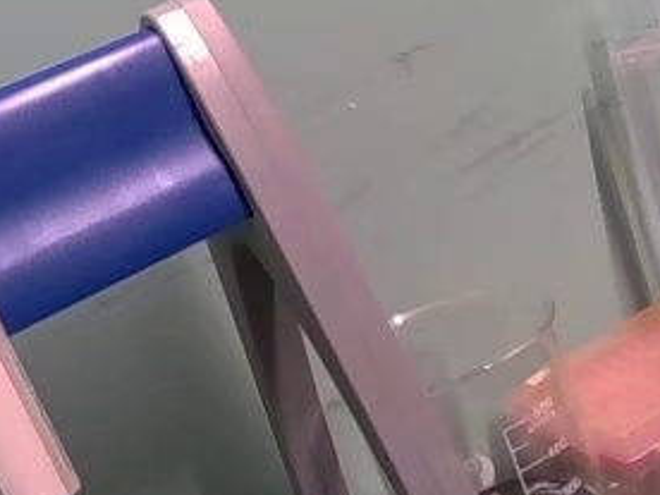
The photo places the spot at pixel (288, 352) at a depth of 412 mm.
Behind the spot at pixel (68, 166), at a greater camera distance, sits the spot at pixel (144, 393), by 194 mm.
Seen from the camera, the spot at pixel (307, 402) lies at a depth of 425 mm.
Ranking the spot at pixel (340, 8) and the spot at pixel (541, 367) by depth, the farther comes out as the spot at pixel (340, 8).
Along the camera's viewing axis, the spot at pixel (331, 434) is 445 mm out.
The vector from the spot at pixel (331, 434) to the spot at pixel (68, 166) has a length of 228 mm.
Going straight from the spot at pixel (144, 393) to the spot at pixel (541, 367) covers 188 mm.
